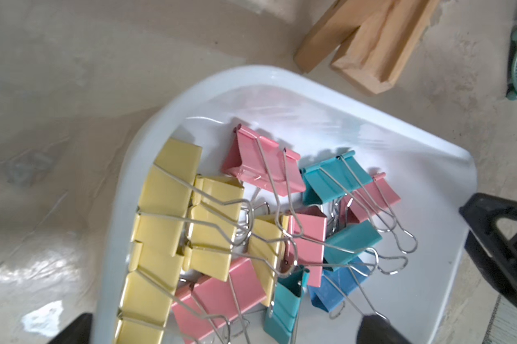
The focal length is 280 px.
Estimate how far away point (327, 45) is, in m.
0.150
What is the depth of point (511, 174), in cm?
42.6
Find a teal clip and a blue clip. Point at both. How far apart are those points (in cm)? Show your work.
Teal clip: pixel (359, 237), depth ~ 19.0 cm
Blue clip: pixel (323, 189), depth ~ 17.3 cm
Gap in the image plane ~ 4.4 cm
Depth gap = 19.0 - 17.3 = 1.7 cm
Total distance = sqrt(gap in the image plane**2 + depth gap**2) = sqrt(4.4**2 + 1.7**2) = 4.7 cm
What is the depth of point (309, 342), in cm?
18.8
